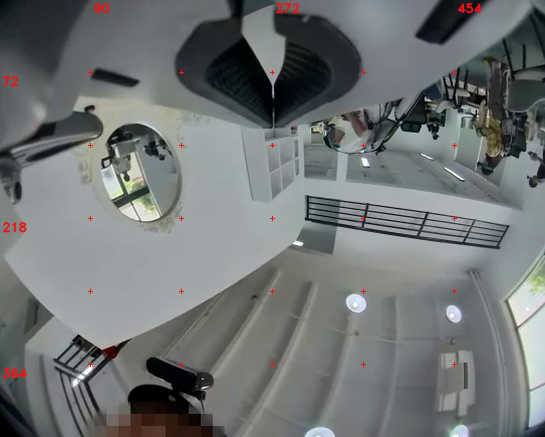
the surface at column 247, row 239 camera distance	1.80 meters
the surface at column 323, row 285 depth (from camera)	5.23 meters
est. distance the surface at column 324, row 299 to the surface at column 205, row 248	4.95 meters
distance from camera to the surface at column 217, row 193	1.24 meters
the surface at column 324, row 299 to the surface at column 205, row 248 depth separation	3.55 meters
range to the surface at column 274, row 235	2.51 meters
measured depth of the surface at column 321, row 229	4.74 meters
